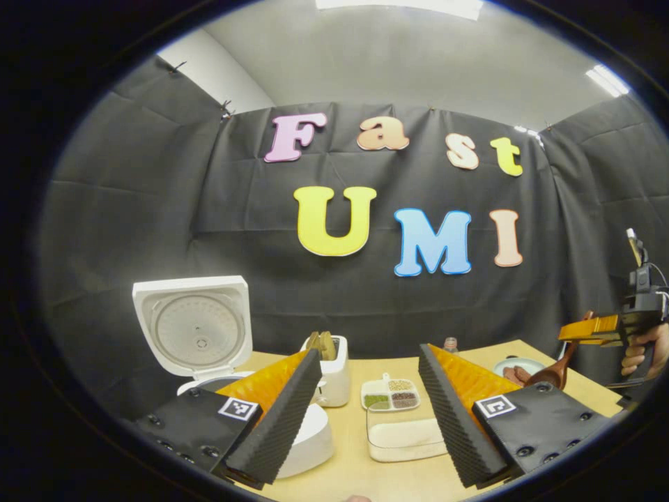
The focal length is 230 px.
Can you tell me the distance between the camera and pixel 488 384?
7.1 cm

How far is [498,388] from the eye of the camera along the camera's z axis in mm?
64

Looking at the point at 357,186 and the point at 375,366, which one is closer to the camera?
the point at 375,366

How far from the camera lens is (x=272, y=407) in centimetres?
7.4

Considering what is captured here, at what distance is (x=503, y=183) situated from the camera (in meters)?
0.860

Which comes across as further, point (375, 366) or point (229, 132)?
point (229, 132)

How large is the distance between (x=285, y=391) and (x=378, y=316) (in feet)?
2.939

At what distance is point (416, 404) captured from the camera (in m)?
0.468

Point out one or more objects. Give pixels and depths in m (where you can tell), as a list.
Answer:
- wooden spoon (549,374)
- pale ceiling (407,49)
- plate (518,366): 0.485 m
- white toaster (332,376): 0.508 m
- light wooden table (351,473)
- white tray (405,440)

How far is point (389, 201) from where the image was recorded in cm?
93.6

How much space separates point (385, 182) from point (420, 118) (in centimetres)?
52.2

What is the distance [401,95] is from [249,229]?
8.654 ft

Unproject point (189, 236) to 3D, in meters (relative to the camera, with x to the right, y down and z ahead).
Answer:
(-0.749, -0.083, 0.960)

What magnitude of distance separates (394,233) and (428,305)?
1.321 feet

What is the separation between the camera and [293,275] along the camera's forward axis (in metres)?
0.957

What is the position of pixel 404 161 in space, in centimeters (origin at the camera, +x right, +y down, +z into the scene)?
(31.8, -48.6, 93.7)

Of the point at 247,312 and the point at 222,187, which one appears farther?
the point at 222,187

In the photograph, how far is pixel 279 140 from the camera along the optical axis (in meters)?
1.018
